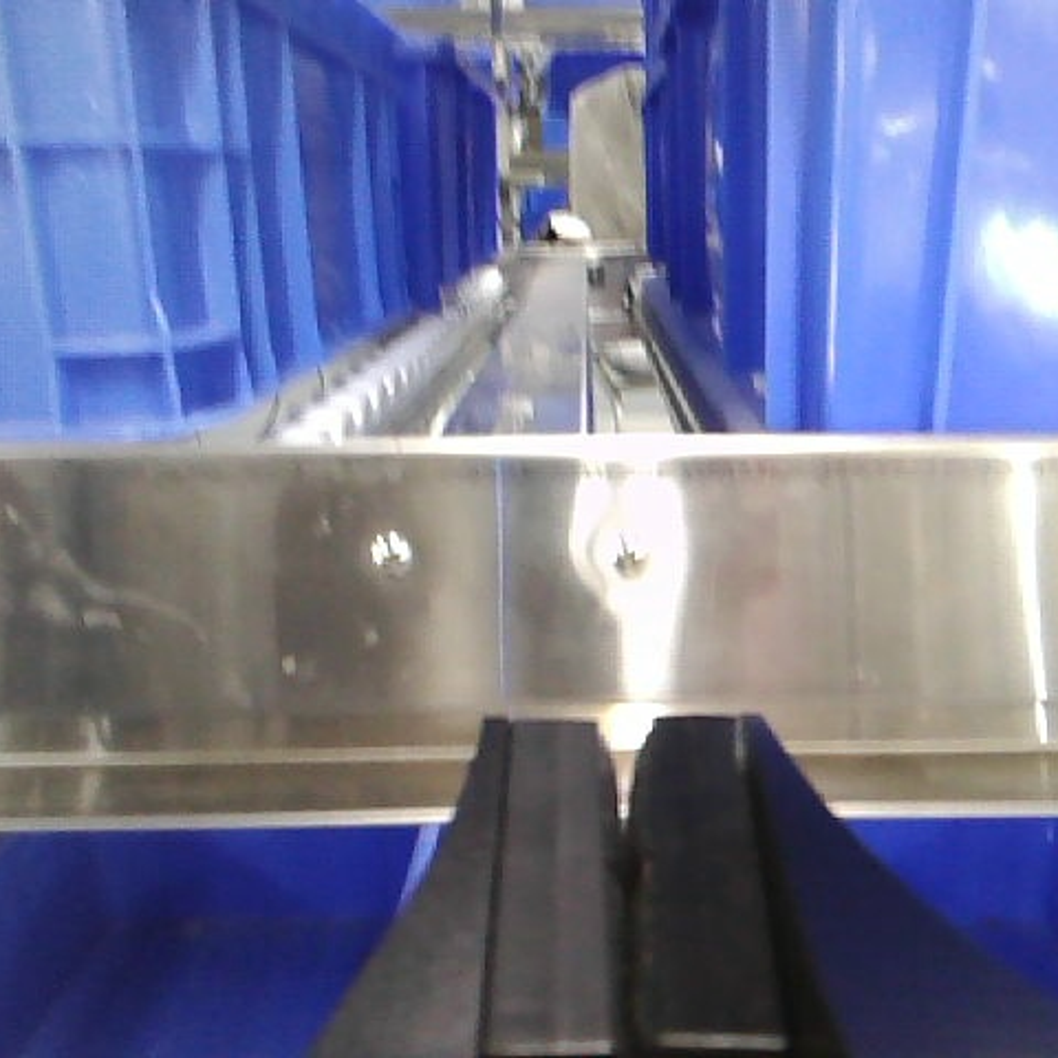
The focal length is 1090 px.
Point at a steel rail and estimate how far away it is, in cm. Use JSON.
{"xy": [907, 596], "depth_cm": 26.4}
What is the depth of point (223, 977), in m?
0.878
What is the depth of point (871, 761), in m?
0.266
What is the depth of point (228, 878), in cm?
91.6
